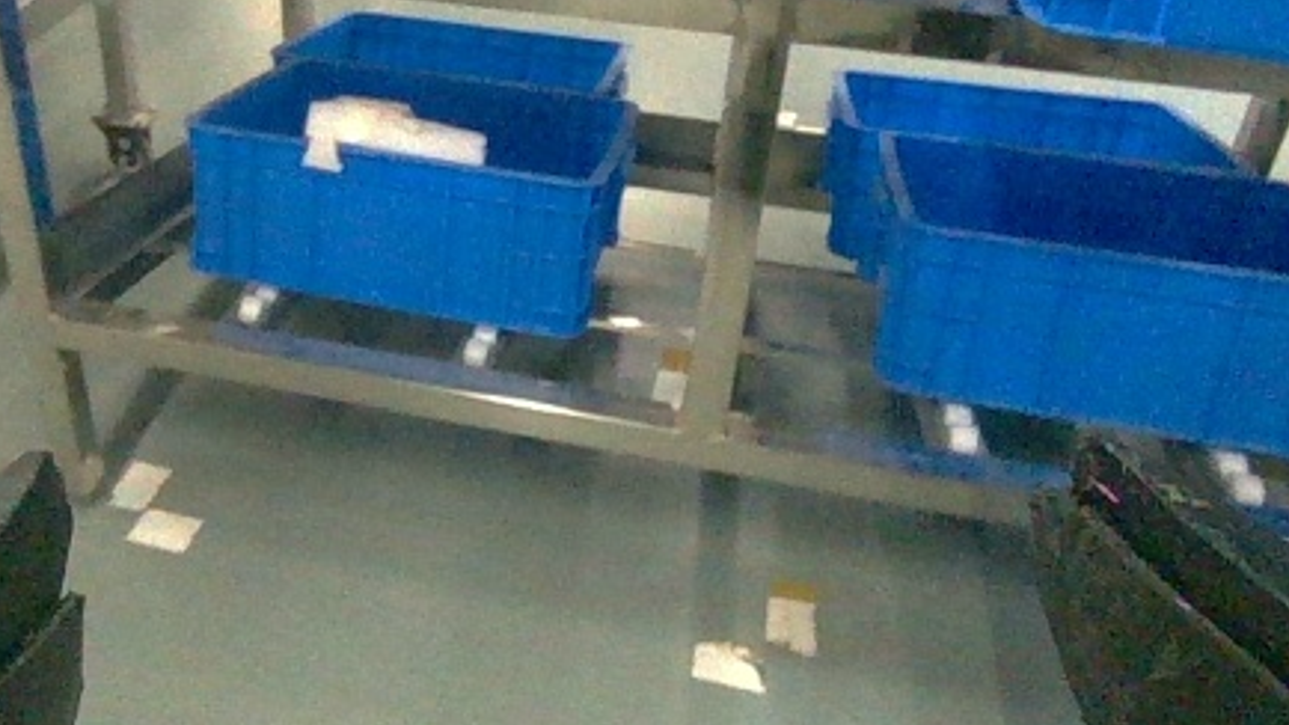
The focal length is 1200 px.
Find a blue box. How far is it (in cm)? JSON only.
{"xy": [491, 242], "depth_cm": 114.6}
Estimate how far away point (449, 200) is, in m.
1.14
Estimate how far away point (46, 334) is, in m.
1.19
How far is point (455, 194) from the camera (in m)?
1.14
